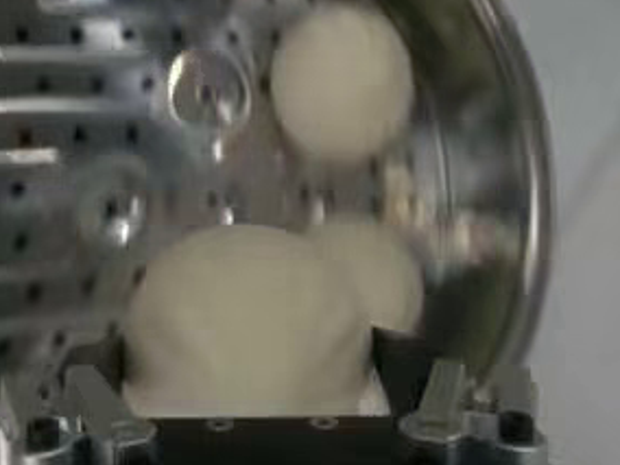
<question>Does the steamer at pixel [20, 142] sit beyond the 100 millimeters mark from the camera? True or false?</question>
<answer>true</answer>
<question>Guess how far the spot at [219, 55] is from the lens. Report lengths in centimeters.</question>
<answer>35.9 centimeters</answer>
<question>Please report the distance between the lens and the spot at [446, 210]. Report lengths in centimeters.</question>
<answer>40.1 centimeters</answer>
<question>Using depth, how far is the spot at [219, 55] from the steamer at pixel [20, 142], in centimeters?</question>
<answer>10.8 centimeters</answer>
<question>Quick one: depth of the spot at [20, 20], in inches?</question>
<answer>12.4 inches</answer>
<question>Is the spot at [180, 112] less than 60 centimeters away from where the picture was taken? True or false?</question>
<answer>true</answer>
